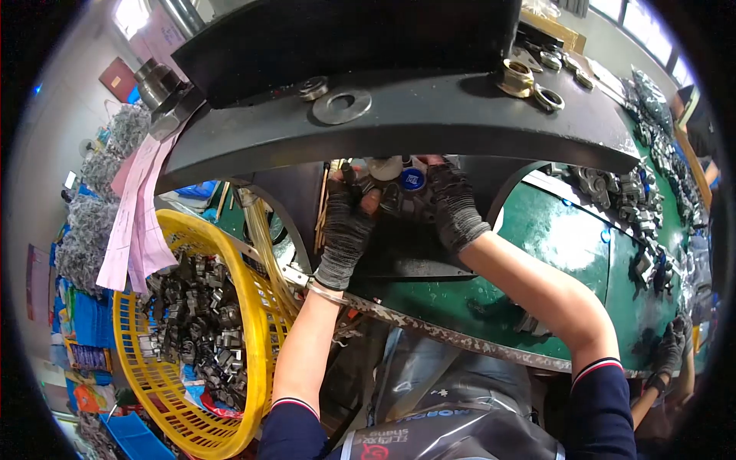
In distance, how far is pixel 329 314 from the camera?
283mm

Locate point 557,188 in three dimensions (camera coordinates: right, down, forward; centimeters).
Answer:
(34.6, -9.2, 32.2)

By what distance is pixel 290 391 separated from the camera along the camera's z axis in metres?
0.245

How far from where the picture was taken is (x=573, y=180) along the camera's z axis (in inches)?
12.78

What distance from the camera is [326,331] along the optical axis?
284 millimetres

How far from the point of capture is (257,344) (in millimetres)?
264

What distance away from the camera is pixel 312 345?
0.266 metres

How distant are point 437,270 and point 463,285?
0.047 meters

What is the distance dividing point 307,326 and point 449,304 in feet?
0.631

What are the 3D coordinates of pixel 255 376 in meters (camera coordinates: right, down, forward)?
(-0.147, 0.179, 0.243)

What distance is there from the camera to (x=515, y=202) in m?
0.333

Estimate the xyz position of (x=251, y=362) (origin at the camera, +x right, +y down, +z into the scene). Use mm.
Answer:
(-153, 161, 248)

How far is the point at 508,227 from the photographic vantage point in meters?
0.326

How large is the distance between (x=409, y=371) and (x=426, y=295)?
0.211 m

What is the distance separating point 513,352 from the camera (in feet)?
0.865
